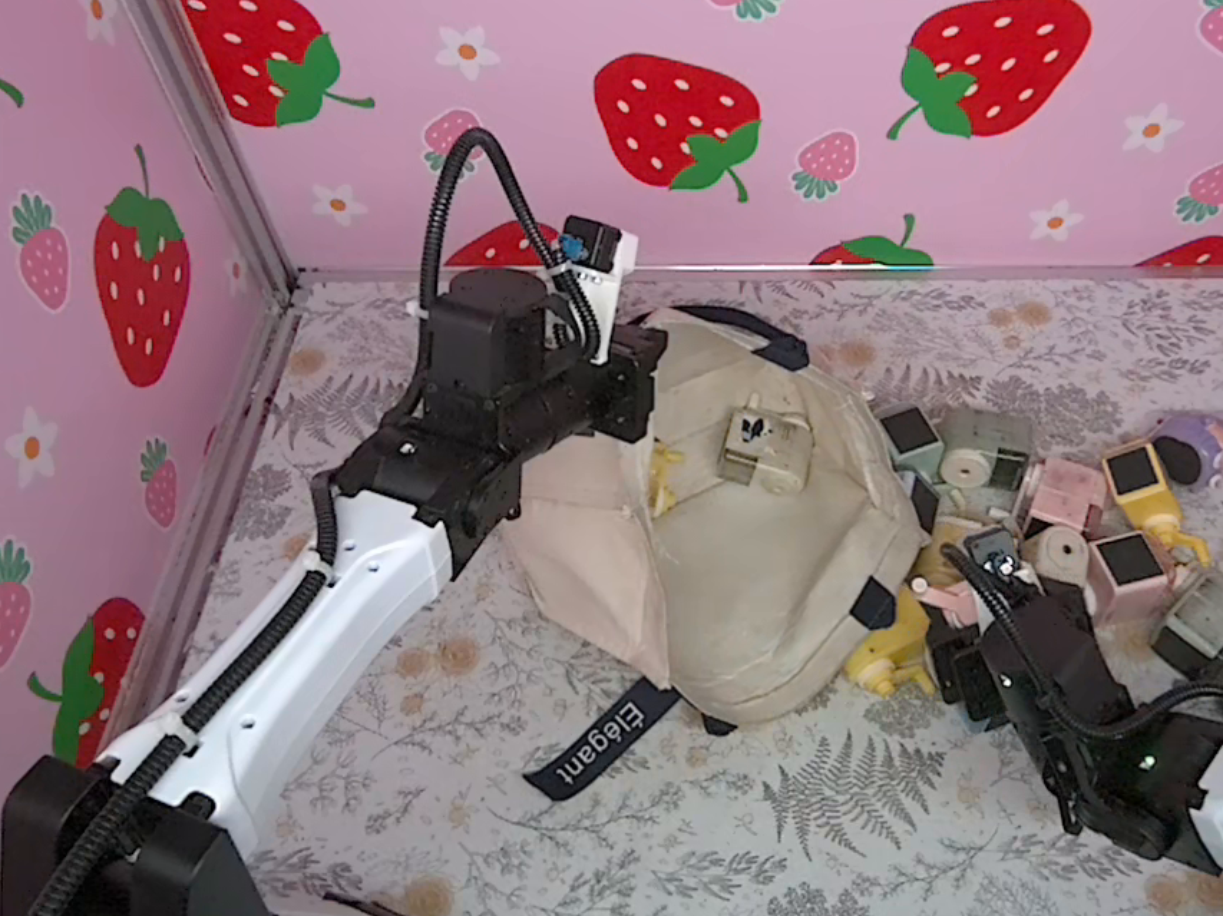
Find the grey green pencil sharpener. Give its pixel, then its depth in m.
(987, 456), 1.006 m
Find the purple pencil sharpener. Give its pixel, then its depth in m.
(1197, 447), 1.000 m
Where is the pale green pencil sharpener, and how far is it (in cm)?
(1219, 607), 90.7 cm
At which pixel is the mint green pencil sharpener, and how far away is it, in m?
(914, 440), 0.995 m
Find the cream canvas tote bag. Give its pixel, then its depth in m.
(726, 535), 1.036 m
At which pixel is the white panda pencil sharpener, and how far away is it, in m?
(763, 449), 1.013 m
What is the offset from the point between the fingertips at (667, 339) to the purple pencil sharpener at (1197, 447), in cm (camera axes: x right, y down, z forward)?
49.6, 9.7, 20.6
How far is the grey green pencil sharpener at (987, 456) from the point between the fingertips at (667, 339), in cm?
37.9
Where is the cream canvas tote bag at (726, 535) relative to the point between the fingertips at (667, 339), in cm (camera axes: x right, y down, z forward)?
4.5, 18.6, 24.2
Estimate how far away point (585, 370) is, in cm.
69.1
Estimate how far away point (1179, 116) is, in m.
1.119
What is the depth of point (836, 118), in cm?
112.1
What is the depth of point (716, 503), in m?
1.033
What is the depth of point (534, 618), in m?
0.958
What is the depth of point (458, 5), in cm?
101.2
